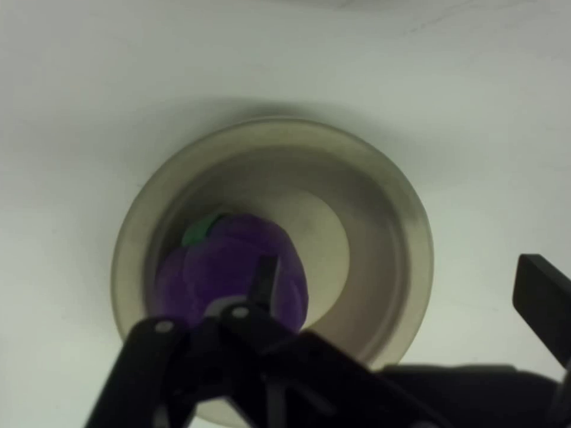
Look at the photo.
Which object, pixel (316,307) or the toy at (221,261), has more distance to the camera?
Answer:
Pixel (316,307) is more distant.
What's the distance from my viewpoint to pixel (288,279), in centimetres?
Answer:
About 18.6 centimetres.
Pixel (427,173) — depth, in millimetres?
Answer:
Approximately 255 millimetres.
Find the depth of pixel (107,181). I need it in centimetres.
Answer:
About 22.7 centimetres from the camera.
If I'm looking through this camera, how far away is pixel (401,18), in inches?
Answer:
Somewhere near 9.4 inches.
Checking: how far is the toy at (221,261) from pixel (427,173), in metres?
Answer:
I'd say 0.140 metres.
